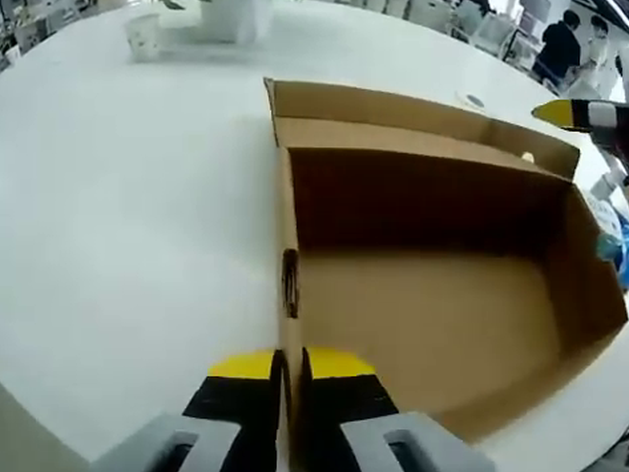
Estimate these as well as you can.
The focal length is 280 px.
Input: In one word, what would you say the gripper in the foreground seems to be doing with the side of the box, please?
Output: Grasping
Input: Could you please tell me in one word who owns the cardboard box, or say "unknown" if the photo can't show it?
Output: Unknown
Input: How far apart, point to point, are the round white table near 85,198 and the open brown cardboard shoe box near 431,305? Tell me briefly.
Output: About 32.4 cm, straight-line.
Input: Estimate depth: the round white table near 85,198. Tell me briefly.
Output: Approximately 20.8 cm.
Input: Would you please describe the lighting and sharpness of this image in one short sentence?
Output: The scene is brightly lit, with a washed-out white tabletop and a somewhat soft, blurry picture.
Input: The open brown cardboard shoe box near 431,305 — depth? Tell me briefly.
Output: That's 19.5 cm.
